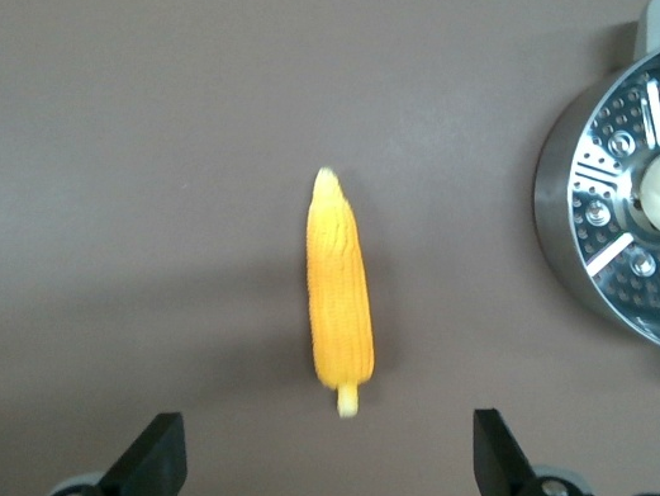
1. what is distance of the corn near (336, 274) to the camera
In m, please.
0.393 metres
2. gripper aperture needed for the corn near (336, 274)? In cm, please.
4.6 centimetres
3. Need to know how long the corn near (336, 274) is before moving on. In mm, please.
212 millimetres
